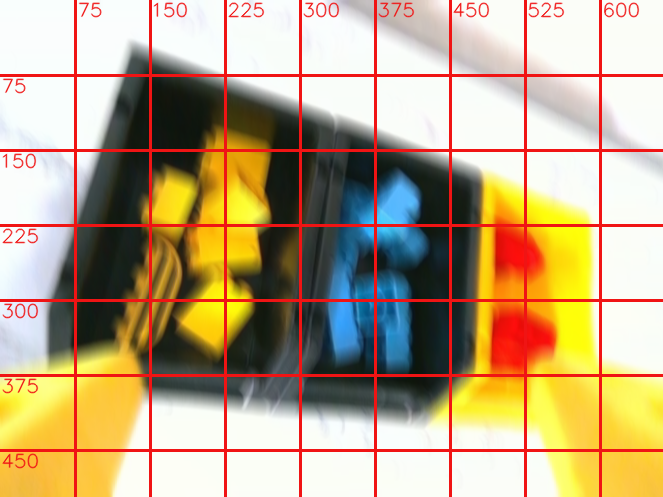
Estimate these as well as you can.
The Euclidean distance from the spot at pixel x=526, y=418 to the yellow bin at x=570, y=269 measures 129 mm.
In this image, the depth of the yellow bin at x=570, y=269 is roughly 341 mm.
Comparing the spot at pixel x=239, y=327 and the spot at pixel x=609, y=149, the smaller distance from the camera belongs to the spot at pixel x=239, y=327.
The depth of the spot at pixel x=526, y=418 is 328 mm.
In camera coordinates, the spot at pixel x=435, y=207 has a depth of 324 mm.
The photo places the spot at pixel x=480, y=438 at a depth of 349 mm.
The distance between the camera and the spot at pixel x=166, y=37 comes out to 303 mm.
